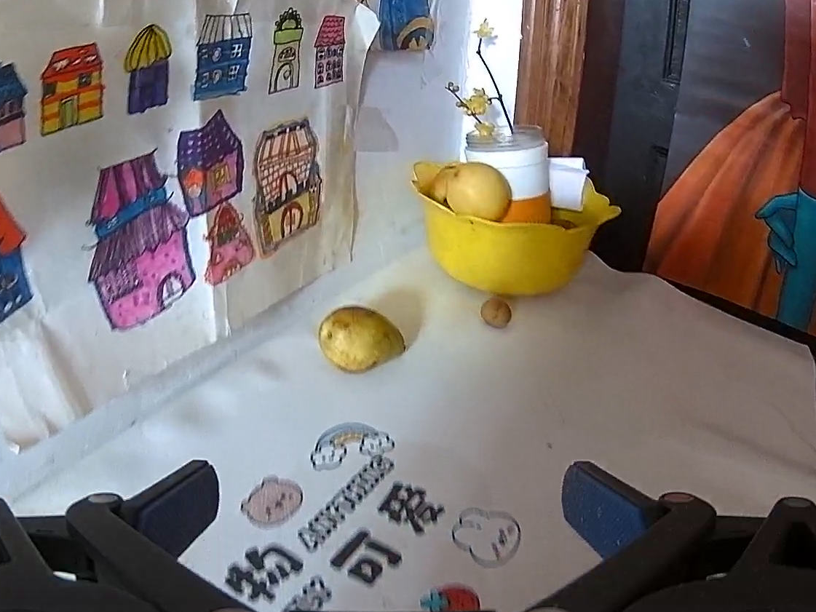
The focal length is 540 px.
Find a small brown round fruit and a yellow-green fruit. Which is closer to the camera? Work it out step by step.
Small brown round fruit: at (496, 311), depth ≈ 49.3 cm
Yellow-green fruit: at (358, 338), depth ≈ 41.0 cm
Compare the depths: 41.0 < 49.3
Closer: yellow-green fruit
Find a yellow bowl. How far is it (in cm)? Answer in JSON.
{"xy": [488, 255], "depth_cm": 49.7}
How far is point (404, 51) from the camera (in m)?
0.494
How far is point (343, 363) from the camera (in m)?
0.417
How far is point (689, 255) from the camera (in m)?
0.762
